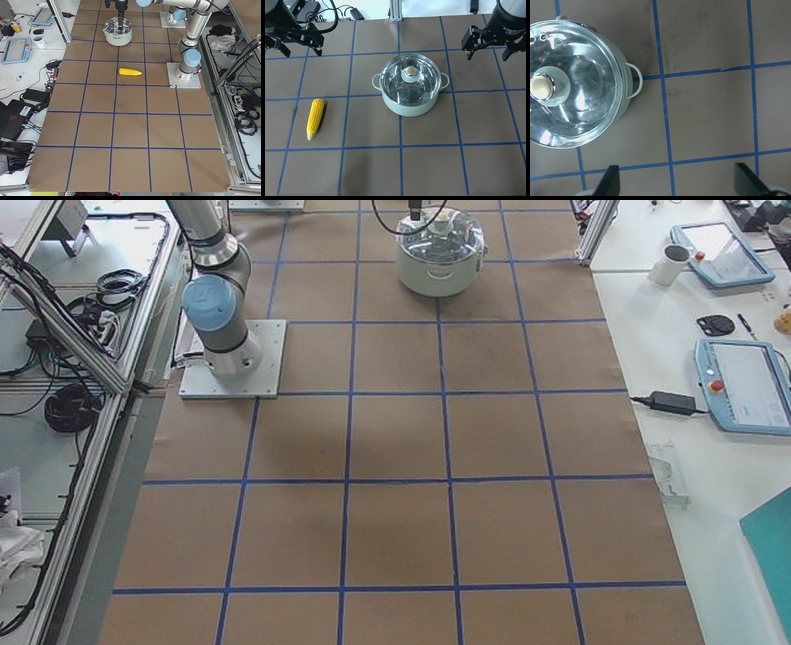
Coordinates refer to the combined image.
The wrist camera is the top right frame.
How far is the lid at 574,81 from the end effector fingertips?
~29 centimetres
